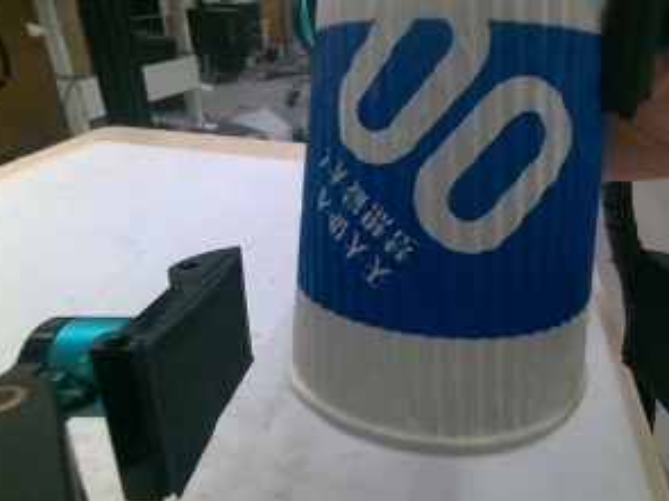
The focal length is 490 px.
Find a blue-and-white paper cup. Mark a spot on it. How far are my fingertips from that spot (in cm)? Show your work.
Where the fingertips would meet: pixel (434, 304), depth ≈ 11.4 cm
Blue-and-white paper cup: pixel (456, 128), depth ≈ 8.7 cm
Forward = object depth − fingertip depth = 8.7 − 11.4 = -2.7 cm
Right of the fingertips ≈ 0.2 cm
Down from the fingertips ≈ -3.3 cm
Distance = √(forward² + right² + down²) = √((-2.7)² + 0.2² + (-3.3)²) = 4.3 cm
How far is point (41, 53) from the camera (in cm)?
214.7
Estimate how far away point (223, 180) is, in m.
0.459
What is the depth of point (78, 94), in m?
1.875
